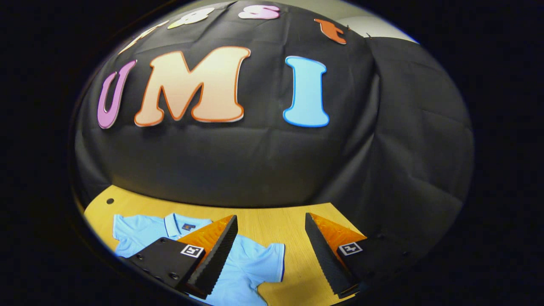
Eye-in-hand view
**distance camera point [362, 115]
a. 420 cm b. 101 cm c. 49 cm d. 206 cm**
c

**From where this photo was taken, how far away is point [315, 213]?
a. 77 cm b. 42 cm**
b

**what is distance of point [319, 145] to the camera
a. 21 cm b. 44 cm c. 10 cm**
b

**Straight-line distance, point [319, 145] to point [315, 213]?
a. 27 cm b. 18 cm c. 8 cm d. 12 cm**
a

